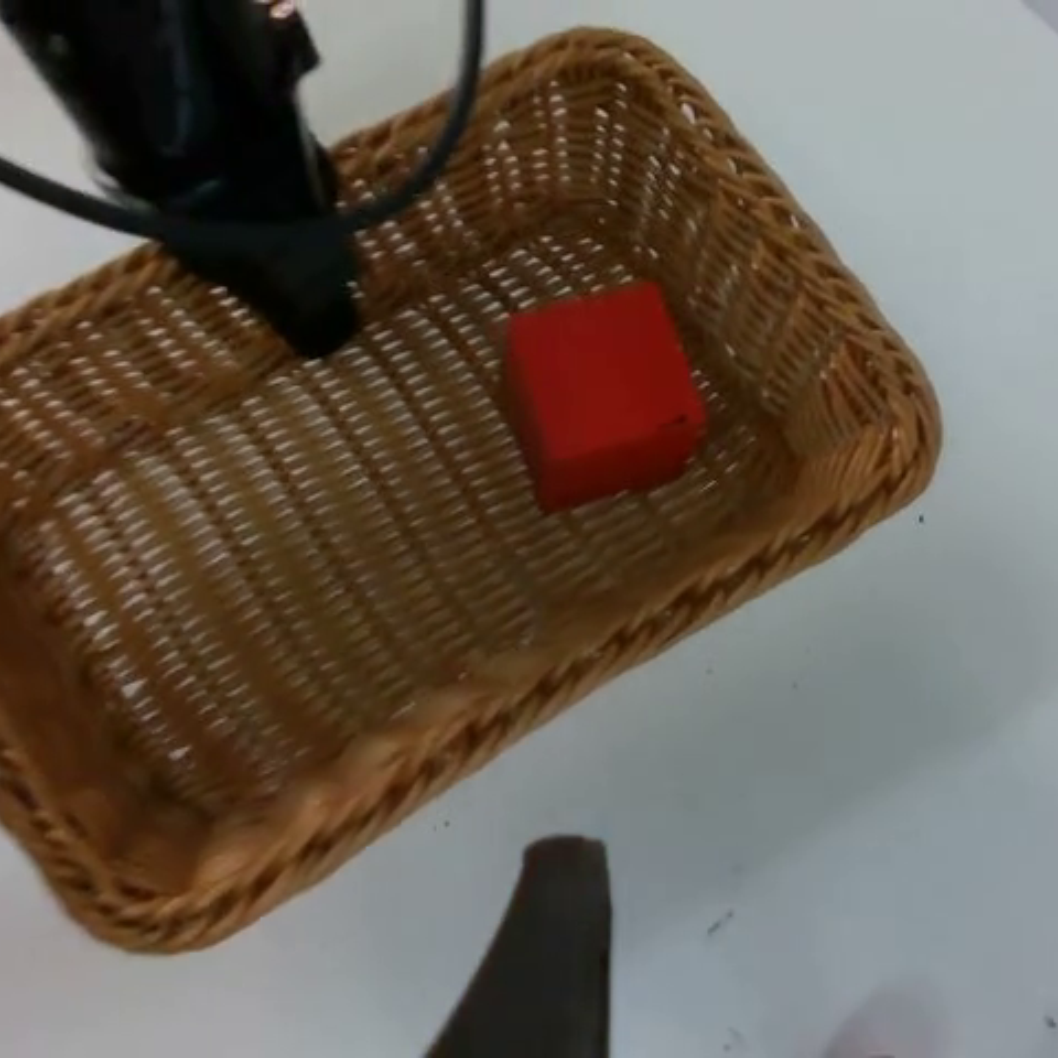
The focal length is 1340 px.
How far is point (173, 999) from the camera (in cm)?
45.3
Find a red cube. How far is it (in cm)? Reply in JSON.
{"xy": [602, 395], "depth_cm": 46.2}
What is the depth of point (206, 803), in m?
0.46
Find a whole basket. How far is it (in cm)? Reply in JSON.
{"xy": [763, 554], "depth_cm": 40.3}
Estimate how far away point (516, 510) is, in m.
0.51
